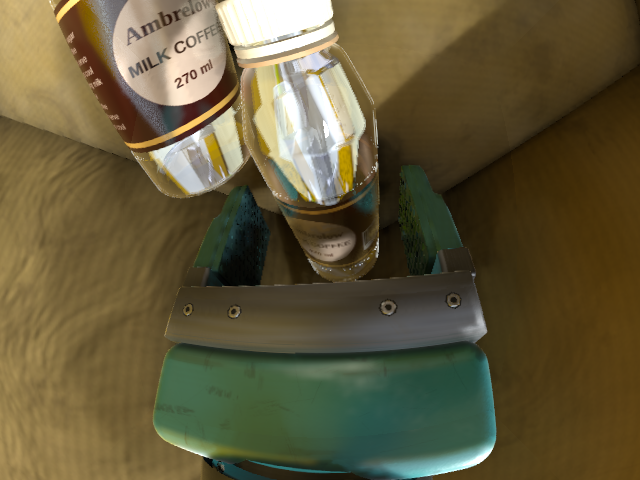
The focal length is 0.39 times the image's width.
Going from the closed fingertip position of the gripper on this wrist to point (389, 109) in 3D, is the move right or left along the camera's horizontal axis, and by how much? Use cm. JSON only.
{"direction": "right", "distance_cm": 3.1}

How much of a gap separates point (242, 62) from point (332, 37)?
28 mm

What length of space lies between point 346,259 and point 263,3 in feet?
0.41

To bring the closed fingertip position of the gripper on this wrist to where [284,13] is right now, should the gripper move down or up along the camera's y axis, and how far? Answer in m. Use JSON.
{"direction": "up", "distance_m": 0.037}

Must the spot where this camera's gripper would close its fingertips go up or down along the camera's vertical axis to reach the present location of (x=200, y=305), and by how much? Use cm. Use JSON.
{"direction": "down", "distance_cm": 4.0}

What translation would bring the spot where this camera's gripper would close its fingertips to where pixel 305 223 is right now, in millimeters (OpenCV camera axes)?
(-11, 12, -17)

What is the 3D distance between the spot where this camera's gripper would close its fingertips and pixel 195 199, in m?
0.09

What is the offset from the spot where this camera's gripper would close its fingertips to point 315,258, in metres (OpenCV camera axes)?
(-0.007, 0.031, 0.020)

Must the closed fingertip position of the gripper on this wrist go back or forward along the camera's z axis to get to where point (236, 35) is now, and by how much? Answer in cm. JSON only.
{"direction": "back", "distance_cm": 7.9}

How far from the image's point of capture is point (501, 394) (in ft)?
0.29

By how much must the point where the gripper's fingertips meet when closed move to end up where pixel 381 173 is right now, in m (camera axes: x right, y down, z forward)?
(0.035, -0.022, 0.023)

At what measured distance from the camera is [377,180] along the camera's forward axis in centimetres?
11.1

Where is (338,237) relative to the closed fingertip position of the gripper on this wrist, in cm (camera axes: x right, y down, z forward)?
(0.5, 1.9, -0.9)

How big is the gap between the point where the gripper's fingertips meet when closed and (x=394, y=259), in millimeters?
86

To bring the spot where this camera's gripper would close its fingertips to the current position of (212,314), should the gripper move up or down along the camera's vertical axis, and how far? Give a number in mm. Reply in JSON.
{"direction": "down", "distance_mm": 42}

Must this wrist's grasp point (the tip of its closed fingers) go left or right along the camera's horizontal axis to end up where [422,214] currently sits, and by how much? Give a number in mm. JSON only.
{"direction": "right", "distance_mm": 34}

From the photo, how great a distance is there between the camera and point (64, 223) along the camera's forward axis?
0.09 m

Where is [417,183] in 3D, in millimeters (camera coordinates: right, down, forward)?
(41, -24, 98)

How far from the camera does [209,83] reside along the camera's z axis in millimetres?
64
